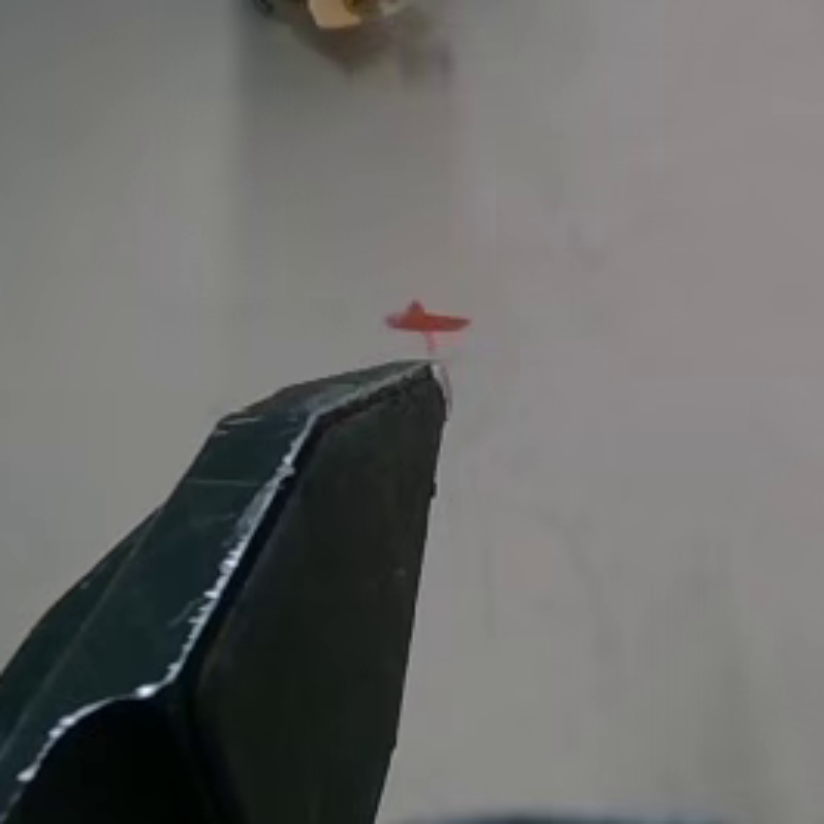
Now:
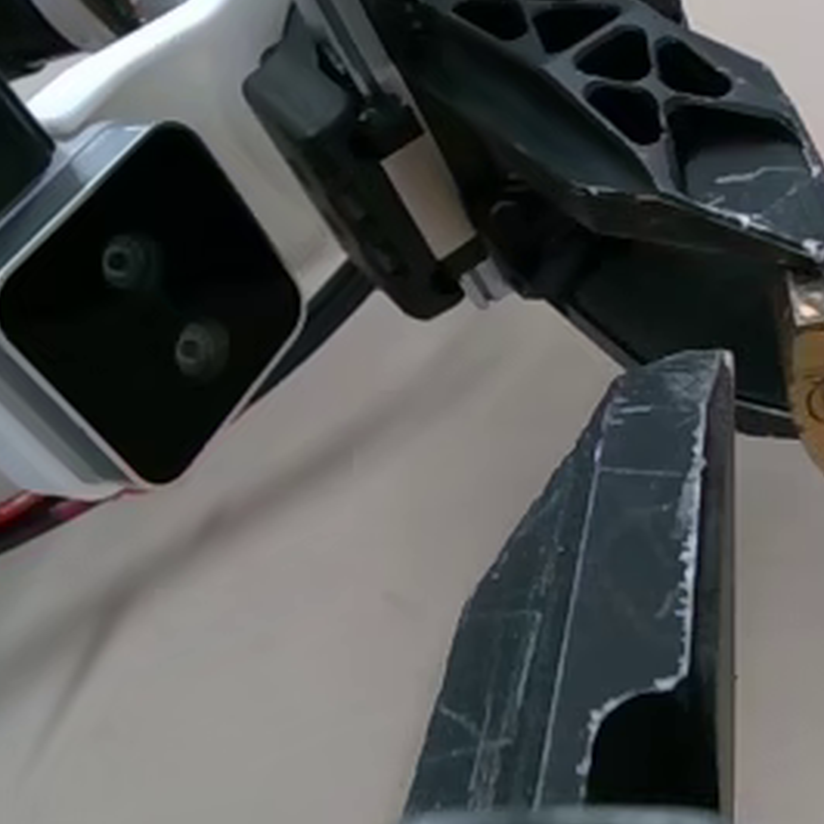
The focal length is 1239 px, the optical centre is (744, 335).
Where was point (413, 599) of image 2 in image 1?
out of view
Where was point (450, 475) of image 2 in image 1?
out of view
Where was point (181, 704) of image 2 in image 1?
out of view
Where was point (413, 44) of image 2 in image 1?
out of view
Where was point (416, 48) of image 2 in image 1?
out of view
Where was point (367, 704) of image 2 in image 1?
out of view
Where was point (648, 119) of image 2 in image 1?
out of view
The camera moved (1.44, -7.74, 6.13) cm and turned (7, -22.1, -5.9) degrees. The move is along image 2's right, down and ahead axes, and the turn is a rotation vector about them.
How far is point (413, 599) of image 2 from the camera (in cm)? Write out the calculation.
Same point in image 1: out of view, so can't triangulate
Depth by eye ≈ 26.4 cm
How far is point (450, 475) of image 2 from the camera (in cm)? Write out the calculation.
Same point in image 1: out of view, so can't triangulate
Depth by eye ≈ 28.7 cm
